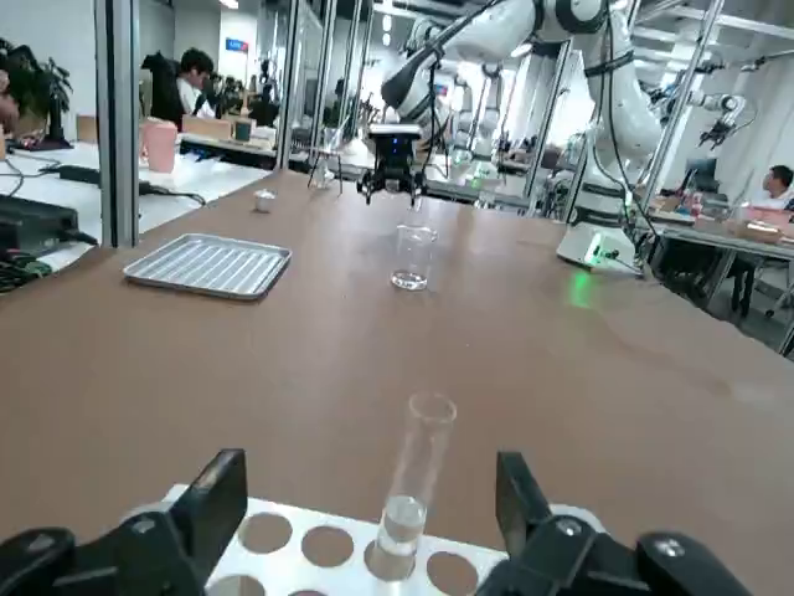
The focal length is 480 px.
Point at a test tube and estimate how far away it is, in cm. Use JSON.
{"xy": [431, 412], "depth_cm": 17.9}
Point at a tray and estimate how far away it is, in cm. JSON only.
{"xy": [200, 263], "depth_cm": 76.9}
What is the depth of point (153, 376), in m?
0.47
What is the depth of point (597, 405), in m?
0.58
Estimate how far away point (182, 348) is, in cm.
52.8
